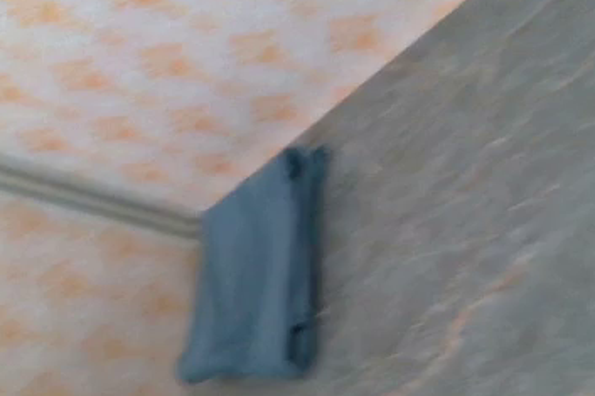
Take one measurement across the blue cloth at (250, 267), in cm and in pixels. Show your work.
Actual span: about 21.0 cm
Endpoints: (245, 376), (256, 172)
Span in pixels = sqrt((256 - 245)^2 + (376 - 172)^2) = 204 px
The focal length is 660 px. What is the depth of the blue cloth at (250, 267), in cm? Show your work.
Depth = focal length * actual span / span in pixels = 660 * 21.0 / 204 = 67.9 cm
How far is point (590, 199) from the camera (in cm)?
40.2
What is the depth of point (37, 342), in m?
0.778
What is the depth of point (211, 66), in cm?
64.5
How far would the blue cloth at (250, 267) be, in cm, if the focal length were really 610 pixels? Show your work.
Depth = focal length * actual span / span in pixels = 610 * 21.0 / 204 = 62.8 cm
